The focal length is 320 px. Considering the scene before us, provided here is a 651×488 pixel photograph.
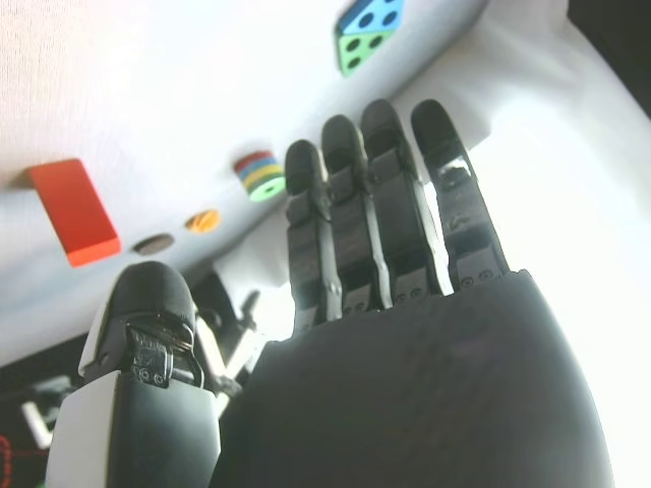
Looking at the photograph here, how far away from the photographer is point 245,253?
2.351 ft

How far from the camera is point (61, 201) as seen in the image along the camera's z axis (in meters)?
0.201

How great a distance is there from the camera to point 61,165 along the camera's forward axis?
0.681 feet
